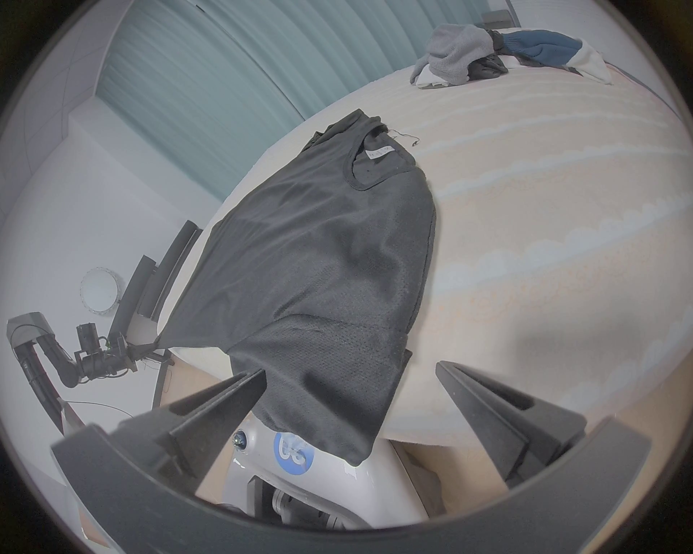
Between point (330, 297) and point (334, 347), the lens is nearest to point (334, 347).
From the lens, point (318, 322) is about 0.112 m away.
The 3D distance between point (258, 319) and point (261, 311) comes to 0.008 m.
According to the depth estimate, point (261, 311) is 0.168 m from the camera.
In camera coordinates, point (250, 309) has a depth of 0.183 m.
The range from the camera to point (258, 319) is 0.165 m.
